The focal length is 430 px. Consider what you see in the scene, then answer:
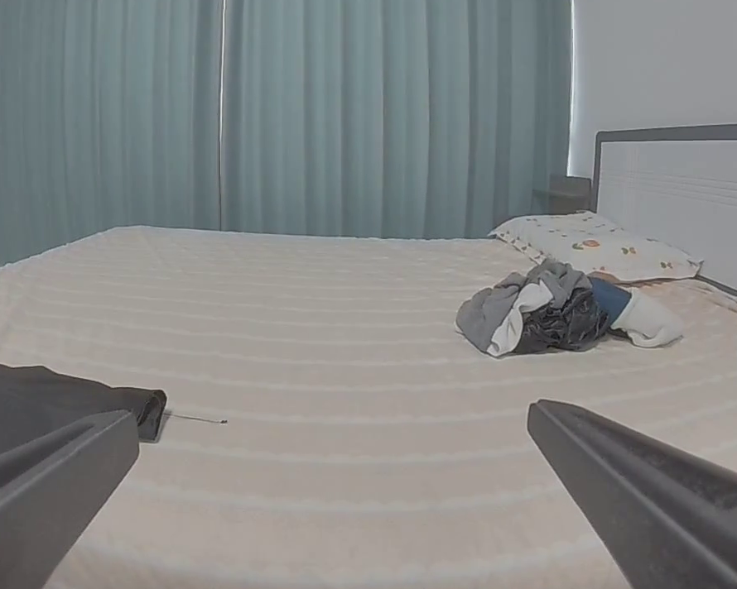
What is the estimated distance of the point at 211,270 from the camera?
1.155 meters

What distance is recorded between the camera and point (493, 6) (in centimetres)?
169.1

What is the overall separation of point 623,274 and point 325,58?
1517 mm

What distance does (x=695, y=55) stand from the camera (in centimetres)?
99.6

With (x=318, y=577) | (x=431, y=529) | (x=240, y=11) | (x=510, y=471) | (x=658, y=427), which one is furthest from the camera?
(x=240, y=11)

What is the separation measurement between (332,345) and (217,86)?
1.614 m

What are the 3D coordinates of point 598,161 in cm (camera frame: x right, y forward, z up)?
(95.6, 160.7, 50.4)

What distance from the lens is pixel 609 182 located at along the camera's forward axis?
153.4 cm

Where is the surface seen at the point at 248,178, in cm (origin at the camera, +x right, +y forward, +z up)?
(-57.0, 194.5, 54.5)

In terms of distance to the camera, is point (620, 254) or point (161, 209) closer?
point (620, 254)

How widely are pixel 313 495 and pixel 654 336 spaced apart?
68.1cm

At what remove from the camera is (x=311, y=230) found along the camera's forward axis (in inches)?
79.93

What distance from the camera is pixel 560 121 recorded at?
74.39 inches

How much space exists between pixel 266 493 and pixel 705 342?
0.840 metres

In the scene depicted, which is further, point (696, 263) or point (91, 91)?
point (91, 91)

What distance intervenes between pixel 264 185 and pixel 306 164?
0.231 metres

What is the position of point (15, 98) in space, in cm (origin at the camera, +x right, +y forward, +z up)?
(-197.0, 173.6, 101.0)

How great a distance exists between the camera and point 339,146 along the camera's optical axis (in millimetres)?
1905

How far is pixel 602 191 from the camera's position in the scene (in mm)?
1582

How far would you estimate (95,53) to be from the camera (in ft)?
5.569

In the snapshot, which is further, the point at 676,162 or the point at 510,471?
the point at 676,162

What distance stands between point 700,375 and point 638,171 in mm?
982

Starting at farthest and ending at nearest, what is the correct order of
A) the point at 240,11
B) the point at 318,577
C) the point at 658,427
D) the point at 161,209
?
the point at 161,209, the point at 240,11, the point at 658,427, the point at 318,577
